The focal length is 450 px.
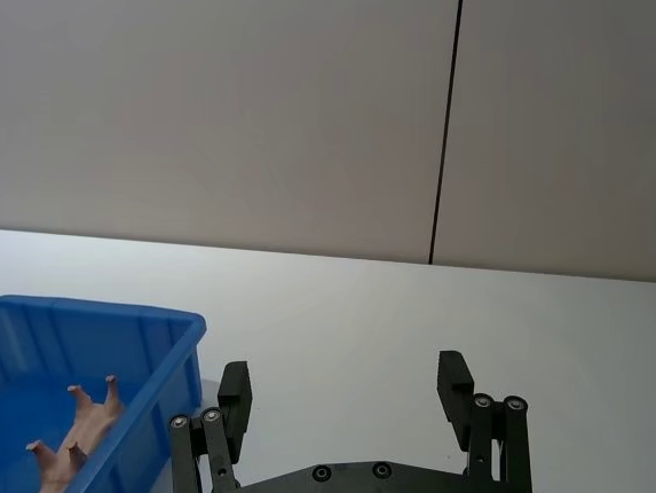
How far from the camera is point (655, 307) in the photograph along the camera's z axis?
1.506 ft

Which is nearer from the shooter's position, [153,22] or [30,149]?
[153,22]

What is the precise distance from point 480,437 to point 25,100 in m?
0.623

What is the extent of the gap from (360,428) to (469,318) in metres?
0.179

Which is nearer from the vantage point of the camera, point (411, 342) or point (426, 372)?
point (426, 372)

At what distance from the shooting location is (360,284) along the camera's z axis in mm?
505

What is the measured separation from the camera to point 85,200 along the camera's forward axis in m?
0.597

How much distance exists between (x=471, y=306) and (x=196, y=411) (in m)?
0.286

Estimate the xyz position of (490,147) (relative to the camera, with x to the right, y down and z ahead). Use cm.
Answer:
(17.8, -10.8, 49.1)

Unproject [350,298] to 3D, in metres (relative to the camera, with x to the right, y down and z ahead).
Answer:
(0.025, 0.056, 0.482)

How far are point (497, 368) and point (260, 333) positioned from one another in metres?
0.217

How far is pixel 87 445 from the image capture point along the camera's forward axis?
26.8cm

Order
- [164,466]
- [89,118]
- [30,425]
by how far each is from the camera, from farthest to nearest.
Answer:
[89,118] > [30,425] > [164,466]

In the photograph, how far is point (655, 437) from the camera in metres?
0.324

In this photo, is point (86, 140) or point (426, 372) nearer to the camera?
point (426, 372)

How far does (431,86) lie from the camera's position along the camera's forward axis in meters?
0.475

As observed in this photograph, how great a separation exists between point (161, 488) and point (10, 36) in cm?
51.8

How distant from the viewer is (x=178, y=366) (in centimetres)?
28.5

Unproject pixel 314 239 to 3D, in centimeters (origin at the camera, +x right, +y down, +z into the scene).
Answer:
(-1.7, -0.9, 57.8)

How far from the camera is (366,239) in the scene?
56.6 centimetres

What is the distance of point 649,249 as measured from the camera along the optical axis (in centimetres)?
50.8

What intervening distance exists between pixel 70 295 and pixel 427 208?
410 mm

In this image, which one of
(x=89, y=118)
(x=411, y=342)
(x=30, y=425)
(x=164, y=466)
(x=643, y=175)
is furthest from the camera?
(x=89, y=118)
